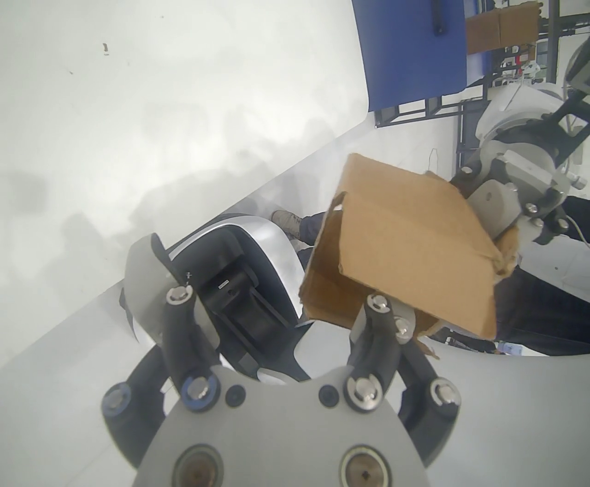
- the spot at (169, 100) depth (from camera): 10 in
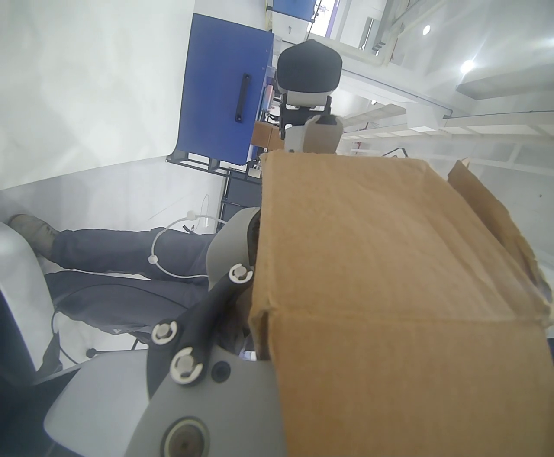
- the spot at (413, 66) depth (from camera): 196 in
